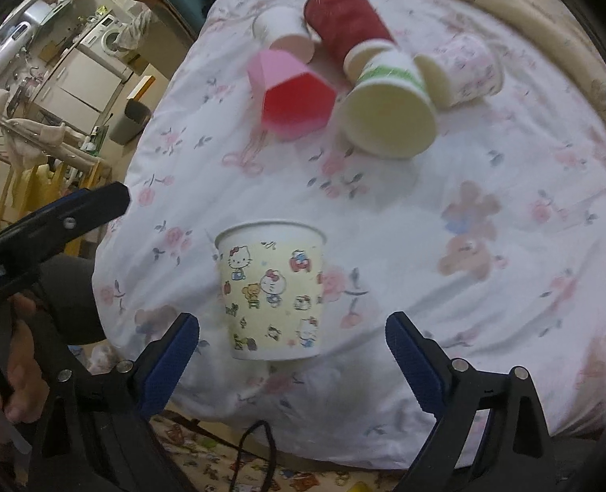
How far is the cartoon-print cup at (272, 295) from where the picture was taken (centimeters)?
11.8 cm
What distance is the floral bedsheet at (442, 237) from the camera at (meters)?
0.152 m
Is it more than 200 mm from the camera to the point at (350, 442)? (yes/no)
No
